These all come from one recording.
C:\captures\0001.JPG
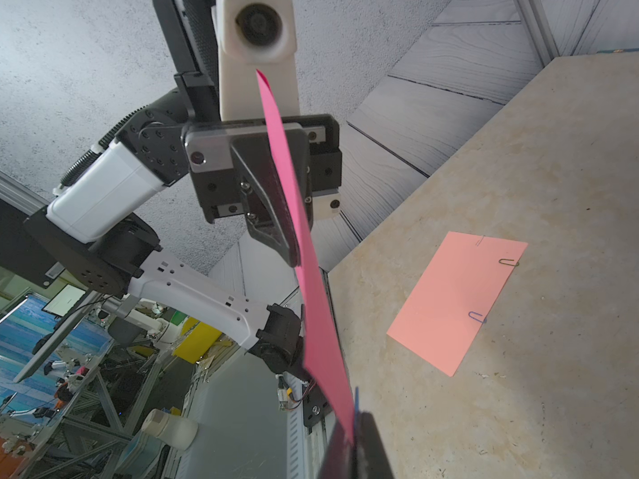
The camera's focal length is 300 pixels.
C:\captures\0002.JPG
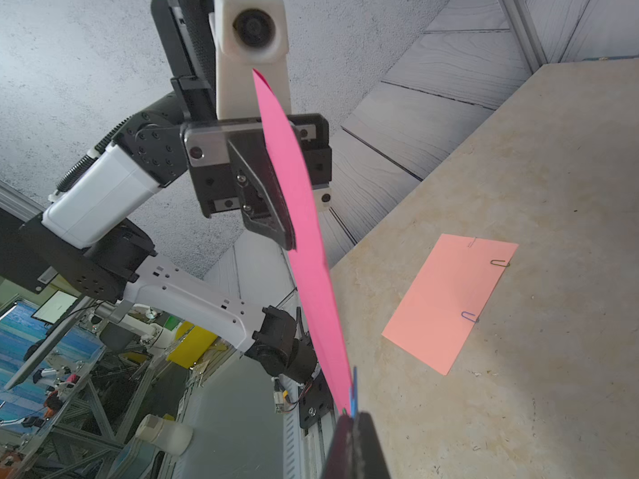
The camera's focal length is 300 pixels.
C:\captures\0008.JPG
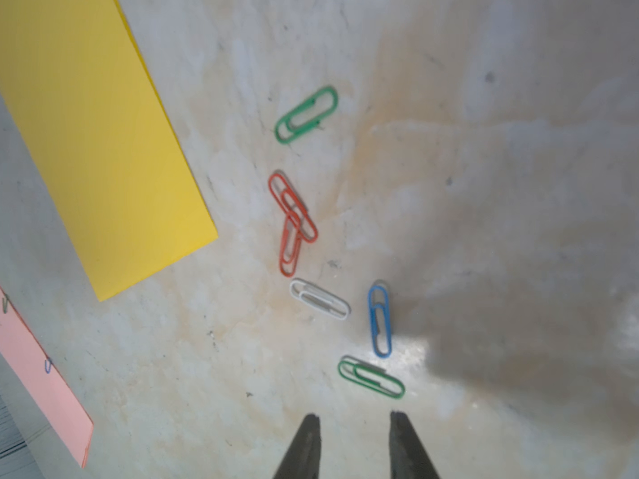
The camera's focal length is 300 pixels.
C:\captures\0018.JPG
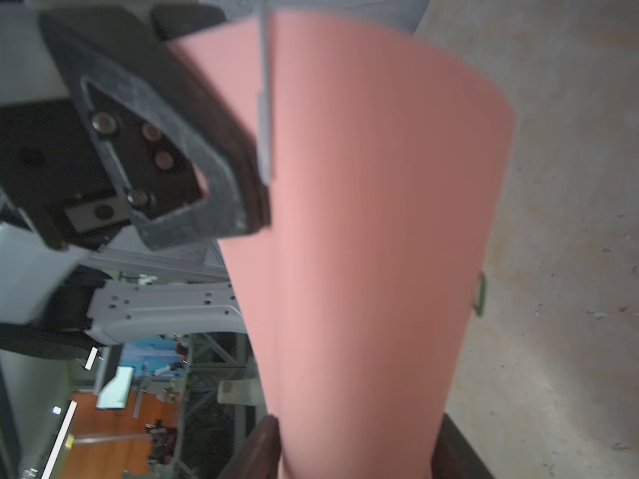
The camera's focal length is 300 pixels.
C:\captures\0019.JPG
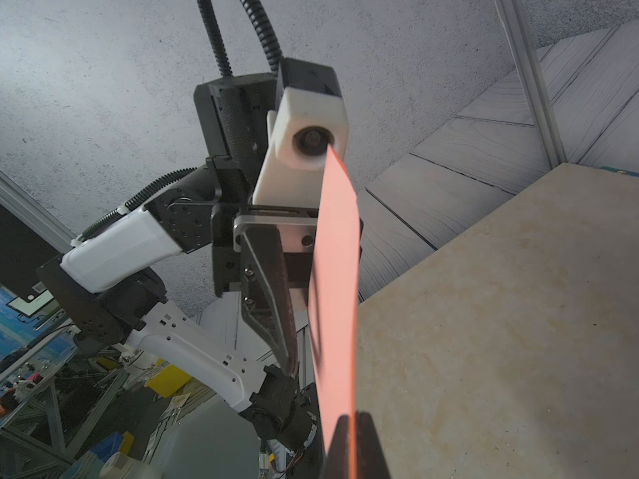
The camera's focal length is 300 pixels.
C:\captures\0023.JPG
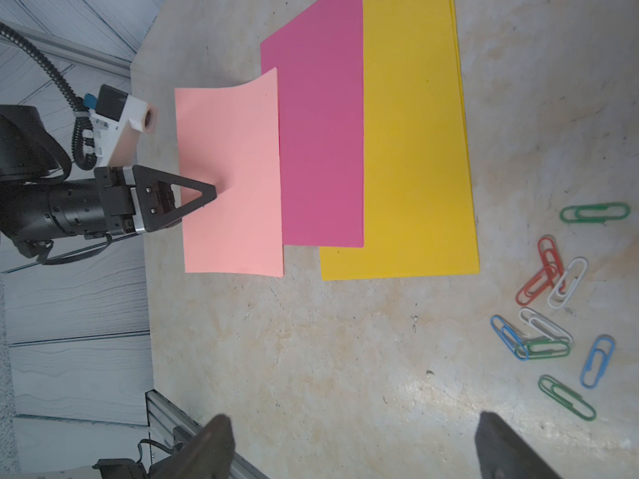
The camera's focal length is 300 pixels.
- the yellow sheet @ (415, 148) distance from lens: 21.1 centimetres.
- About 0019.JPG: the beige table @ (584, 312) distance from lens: 37.8 centimetres.
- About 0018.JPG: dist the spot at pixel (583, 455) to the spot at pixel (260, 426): 23.0 centimetres.
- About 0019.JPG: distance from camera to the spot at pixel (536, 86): 59.9 centimetres.
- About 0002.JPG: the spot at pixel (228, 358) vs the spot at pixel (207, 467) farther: The spot at pixel (228, 358).
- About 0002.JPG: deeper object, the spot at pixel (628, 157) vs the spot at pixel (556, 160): The spot at pixel (556, 160).
